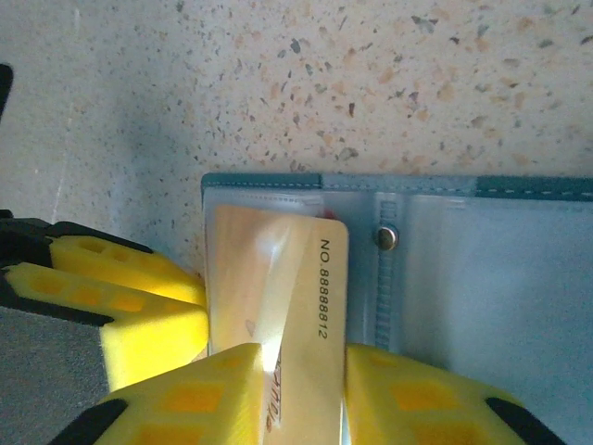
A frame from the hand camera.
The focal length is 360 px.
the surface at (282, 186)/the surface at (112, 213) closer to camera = the surface at (282, 186)
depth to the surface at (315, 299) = 9.3 cm
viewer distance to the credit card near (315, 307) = 9.4 cm
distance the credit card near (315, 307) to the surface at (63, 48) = 26.4 cm
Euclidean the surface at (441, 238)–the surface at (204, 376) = 5.9 cm
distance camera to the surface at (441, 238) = 8.3 cm
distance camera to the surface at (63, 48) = 24.4 cm
